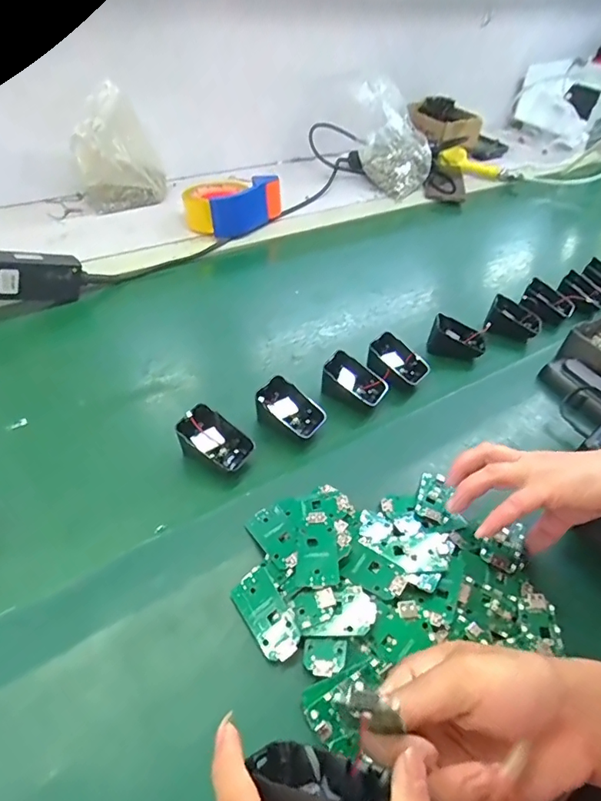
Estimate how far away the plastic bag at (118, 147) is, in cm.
78.0
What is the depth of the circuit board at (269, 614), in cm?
36.6
